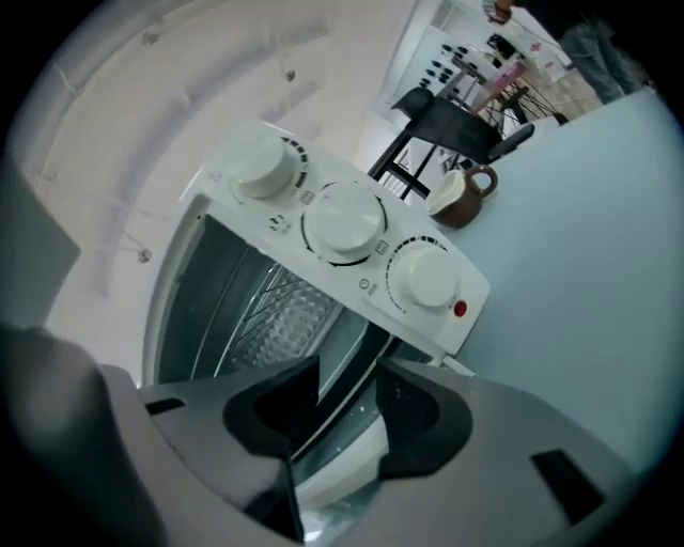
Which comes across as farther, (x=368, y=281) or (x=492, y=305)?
(x=492, y=305)

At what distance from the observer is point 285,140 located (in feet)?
0.285

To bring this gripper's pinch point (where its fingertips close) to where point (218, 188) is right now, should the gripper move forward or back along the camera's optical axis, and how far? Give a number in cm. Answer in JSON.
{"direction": "back", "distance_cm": 2.0}

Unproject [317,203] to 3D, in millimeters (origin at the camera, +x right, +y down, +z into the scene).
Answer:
(-15, -41, 83)

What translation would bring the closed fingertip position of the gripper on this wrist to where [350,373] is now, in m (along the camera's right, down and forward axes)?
(0.012, 0.057, 0.065)

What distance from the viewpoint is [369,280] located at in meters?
0.100

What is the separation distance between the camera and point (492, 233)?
168 mm

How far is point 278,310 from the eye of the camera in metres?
0.341

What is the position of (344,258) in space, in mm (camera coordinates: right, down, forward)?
(0, -12, 96)

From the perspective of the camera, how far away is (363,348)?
0.169m

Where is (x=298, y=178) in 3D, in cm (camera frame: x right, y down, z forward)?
(-3.0, -6.3, 9.0)

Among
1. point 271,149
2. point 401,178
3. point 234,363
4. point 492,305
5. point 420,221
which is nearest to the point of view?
point 271,149

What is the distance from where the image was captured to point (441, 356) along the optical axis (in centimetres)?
11.5

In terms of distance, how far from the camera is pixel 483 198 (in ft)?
0.700

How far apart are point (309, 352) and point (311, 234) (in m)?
0.333

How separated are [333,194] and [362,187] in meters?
0.017

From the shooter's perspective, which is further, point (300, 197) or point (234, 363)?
point (234, 363)

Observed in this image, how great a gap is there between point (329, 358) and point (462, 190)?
415mm

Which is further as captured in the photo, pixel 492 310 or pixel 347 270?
pixel 492 310

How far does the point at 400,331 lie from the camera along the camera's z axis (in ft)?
0.358

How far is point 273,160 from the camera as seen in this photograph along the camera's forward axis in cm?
7.7

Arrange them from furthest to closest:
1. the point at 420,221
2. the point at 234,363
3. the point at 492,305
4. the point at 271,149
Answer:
the point at 234,363, the point at 492,305, the point at 420,221, the point at 271,149

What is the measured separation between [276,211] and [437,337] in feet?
0.469

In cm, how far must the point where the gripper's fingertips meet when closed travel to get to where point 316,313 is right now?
25.5

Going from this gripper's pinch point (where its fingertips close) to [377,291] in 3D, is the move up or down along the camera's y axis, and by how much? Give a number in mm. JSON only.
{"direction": "up", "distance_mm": 45}

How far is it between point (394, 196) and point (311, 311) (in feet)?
0.998

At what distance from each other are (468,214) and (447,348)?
22.5 cm
